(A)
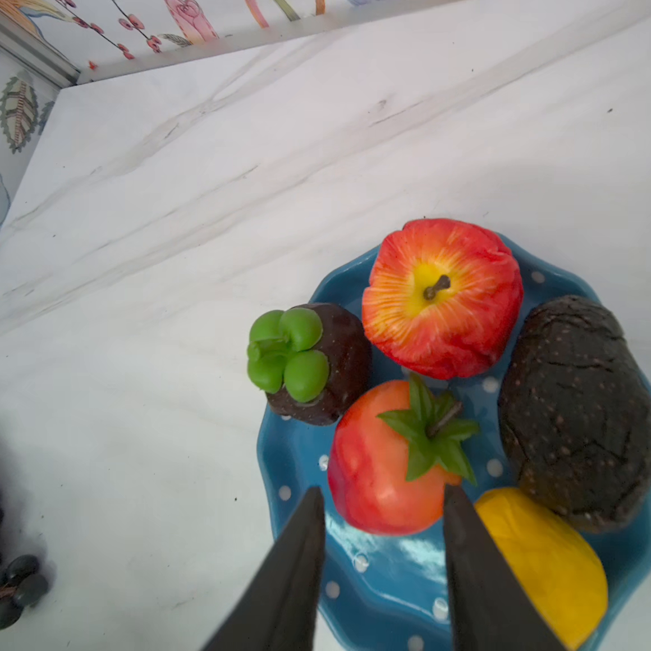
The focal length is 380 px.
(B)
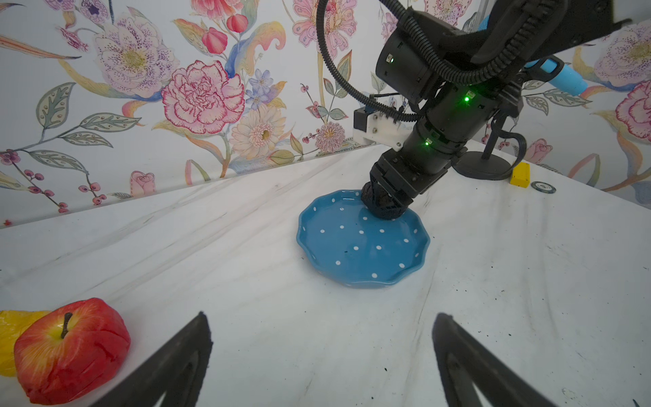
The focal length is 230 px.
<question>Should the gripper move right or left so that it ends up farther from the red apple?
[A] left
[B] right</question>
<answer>[B] right</answer>
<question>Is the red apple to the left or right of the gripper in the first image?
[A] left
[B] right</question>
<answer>[B] right</answer>
